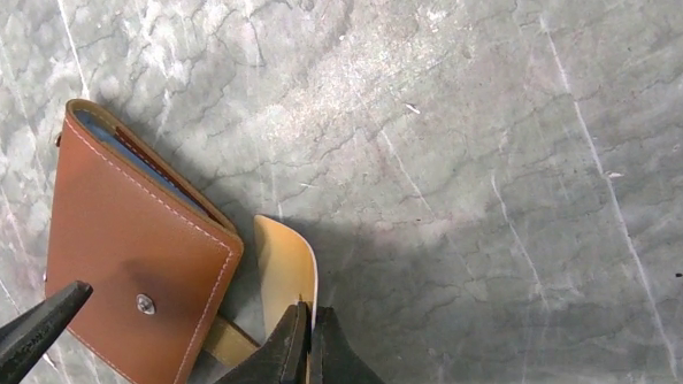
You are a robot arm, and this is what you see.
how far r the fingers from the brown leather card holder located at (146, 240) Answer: 6.2cm.
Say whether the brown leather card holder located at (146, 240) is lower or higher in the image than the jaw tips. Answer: Higher.
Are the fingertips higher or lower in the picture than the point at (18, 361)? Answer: Higher.
